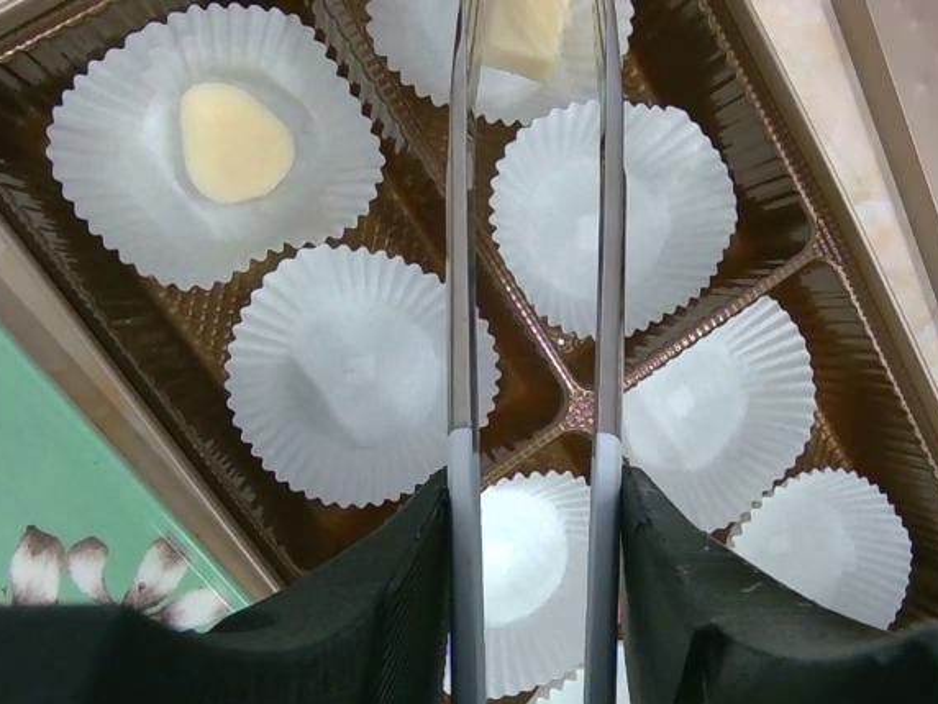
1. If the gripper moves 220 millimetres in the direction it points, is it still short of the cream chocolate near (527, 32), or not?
No.
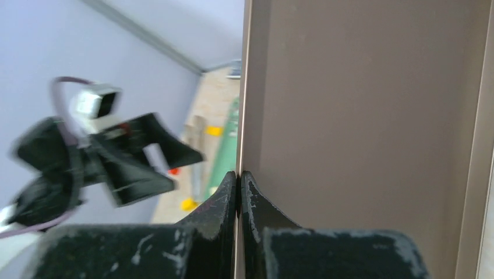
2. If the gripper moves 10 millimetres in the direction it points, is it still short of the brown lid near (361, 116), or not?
Yes.
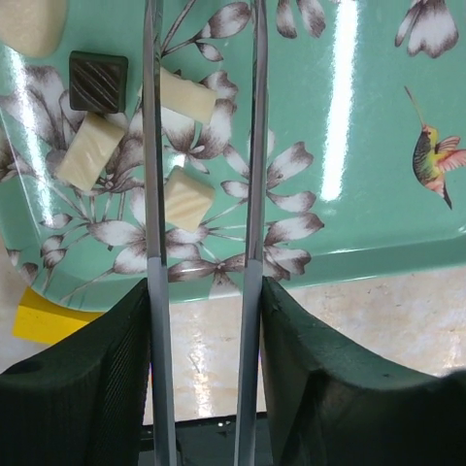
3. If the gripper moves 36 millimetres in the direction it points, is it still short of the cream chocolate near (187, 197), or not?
Yes.
